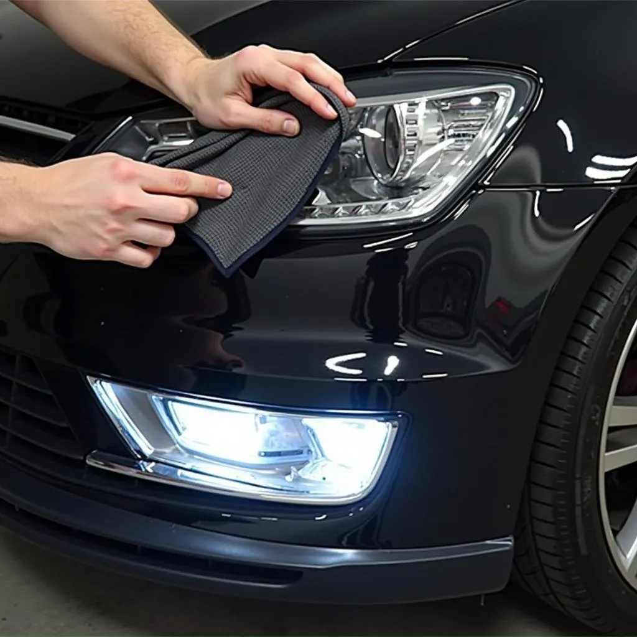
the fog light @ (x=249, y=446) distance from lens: 1.764 m
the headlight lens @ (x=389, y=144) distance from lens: 1.721 m
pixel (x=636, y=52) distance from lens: 1.730 m
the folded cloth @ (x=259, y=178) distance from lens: 1.691 m
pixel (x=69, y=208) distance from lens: 1.675 m
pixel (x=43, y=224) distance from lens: 1.706 m
